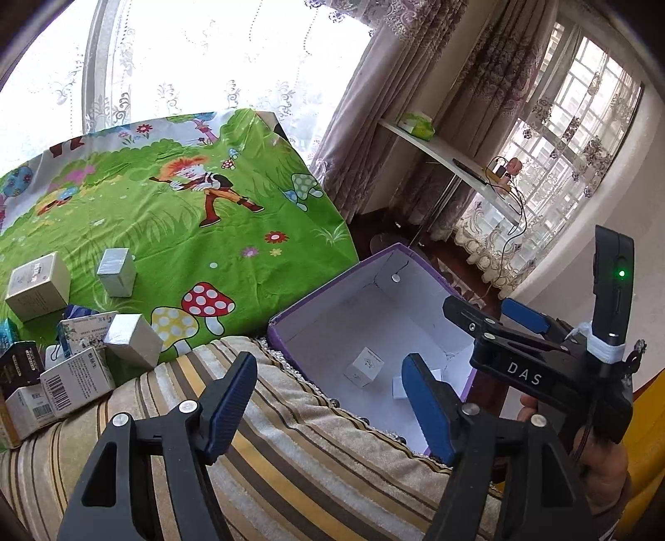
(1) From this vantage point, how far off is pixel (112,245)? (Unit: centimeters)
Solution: 26.5
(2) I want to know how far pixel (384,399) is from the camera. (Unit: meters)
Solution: 0.376
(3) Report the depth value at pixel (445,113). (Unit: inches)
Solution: 45.3
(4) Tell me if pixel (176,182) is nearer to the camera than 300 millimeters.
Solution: no
